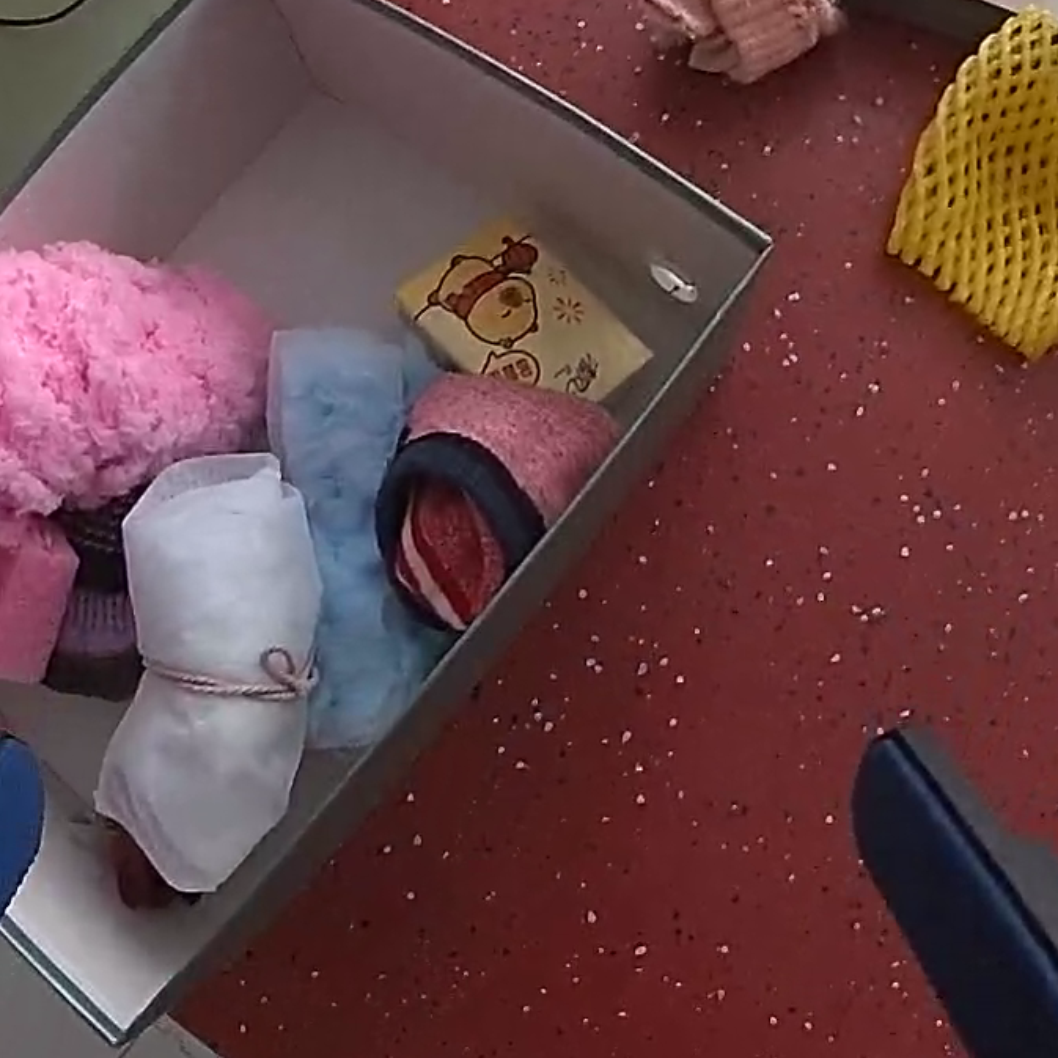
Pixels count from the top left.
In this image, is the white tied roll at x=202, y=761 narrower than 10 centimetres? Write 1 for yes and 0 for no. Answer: 1
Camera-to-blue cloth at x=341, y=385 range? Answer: 30.0 centimetres.
